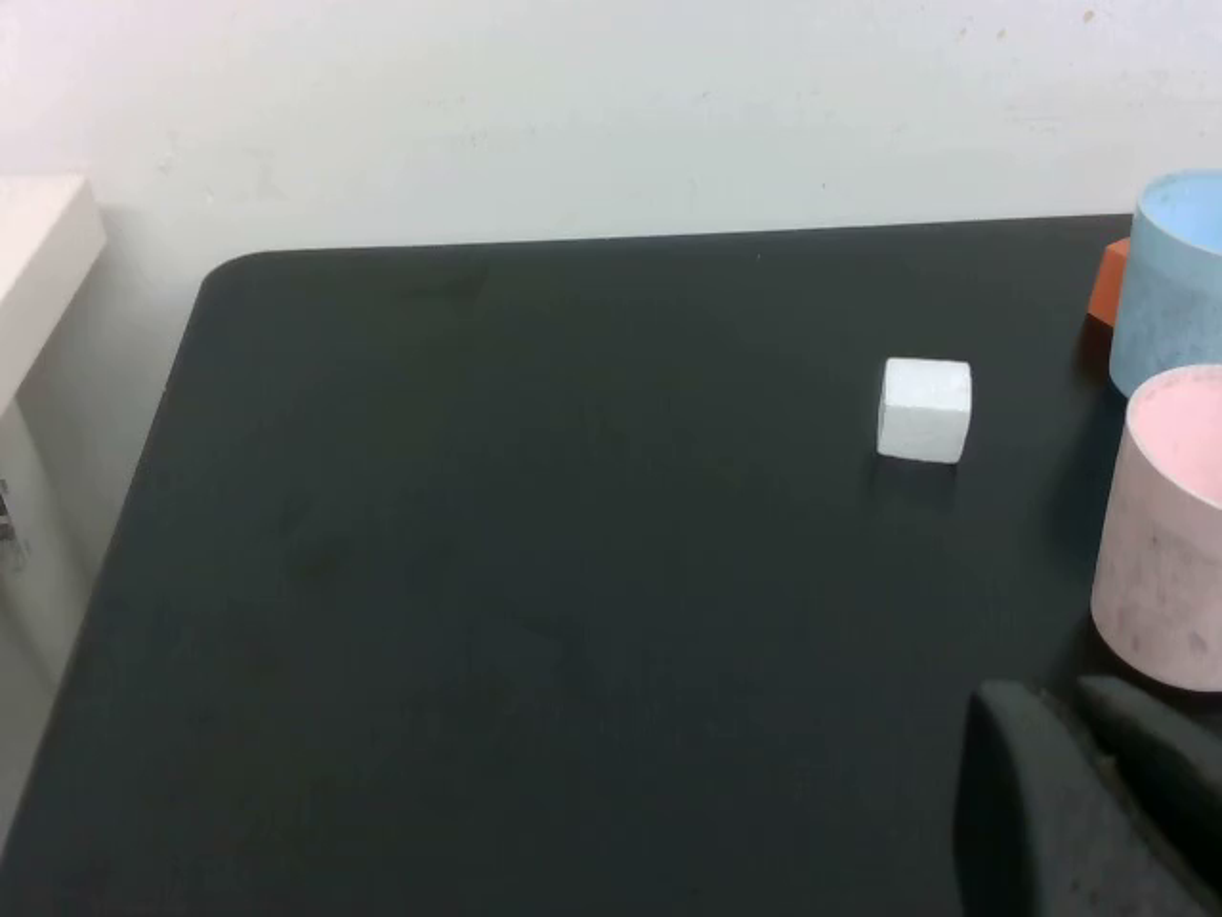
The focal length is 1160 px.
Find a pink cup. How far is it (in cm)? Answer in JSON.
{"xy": [1169, 530], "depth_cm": 34.7}
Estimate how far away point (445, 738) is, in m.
0.375
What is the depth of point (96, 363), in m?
0.674
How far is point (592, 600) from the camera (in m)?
0.422
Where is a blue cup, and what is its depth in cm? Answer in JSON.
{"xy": [1169, 277], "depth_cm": 46.0}
